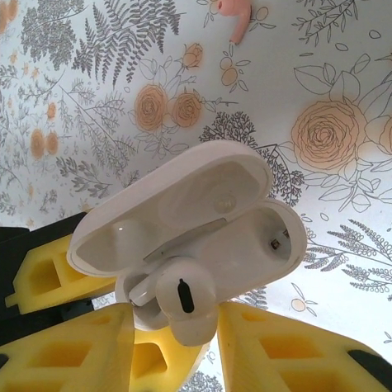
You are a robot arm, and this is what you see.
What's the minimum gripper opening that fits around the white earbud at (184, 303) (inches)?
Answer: 0.6 inches
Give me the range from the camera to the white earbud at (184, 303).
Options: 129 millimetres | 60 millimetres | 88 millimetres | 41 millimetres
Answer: 88 millimetres
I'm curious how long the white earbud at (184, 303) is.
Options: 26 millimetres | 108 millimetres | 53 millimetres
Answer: 26 millimetres
